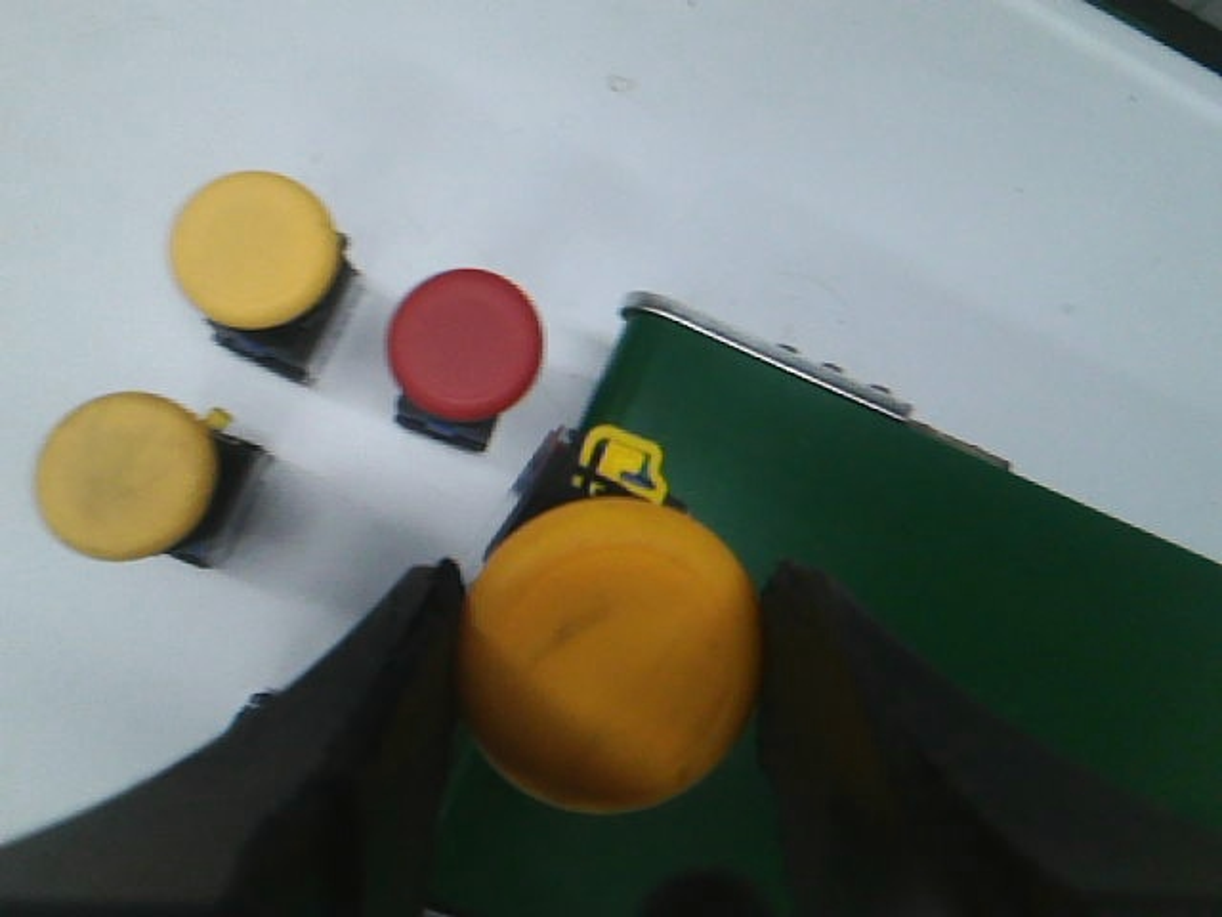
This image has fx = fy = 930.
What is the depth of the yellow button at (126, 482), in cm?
21.3
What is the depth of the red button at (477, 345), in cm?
22.5
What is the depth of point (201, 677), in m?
0.279
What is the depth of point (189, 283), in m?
0.221
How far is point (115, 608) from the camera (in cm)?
27.7
